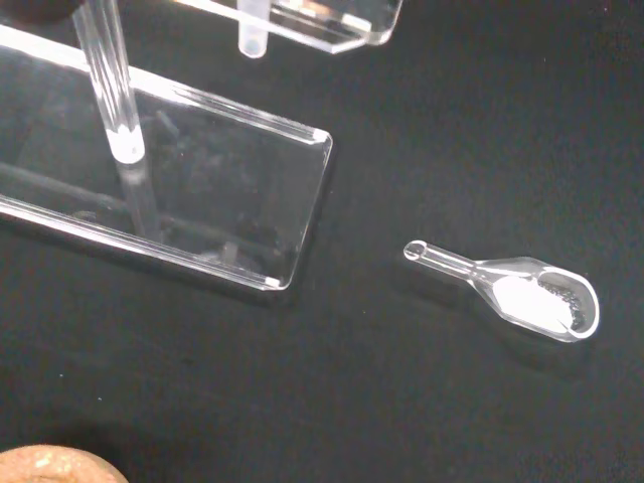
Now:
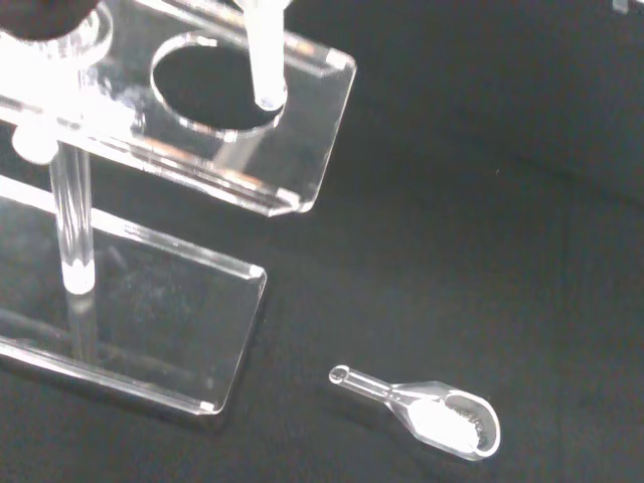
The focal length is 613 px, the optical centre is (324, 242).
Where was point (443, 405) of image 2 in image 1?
[535, 282]
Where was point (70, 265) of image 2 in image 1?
[115, 131]
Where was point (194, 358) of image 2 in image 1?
[257, 232]
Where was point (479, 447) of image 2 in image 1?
[574, 327]
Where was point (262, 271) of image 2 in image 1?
[327, 135]
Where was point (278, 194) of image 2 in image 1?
[344, 21]
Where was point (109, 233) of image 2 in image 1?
[156, 96]
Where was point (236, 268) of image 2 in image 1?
[299, 132]
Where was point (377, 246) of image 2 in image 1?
[460, 103]
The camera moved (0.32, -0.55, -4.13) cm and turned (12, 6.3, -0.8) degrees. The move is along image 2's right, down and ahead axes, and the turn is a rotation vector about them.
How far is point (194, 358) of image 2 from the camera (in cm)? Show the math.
Same point in image 1: (257, 232)
Lens distortion: small
Without the rotation = (257, 232) rotated by (-12, -6.3, 0.8) degrees = (185, 362)
Disparity in x = 185 - 194 = -9 px, too small to triangulate
Depth ~ 35.1 cm
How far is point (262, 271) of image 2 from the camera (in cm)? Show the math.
Same point in image 1: (327, 135)
Lens distortion: small
Without the rotation = (327, 135) rotated by (-12, -6.3, 0.8) degrees = (260, 264)
Disparity in y = 264 - 271 = -7 px, too small to triangulate
Depth ~ 39.3 cm
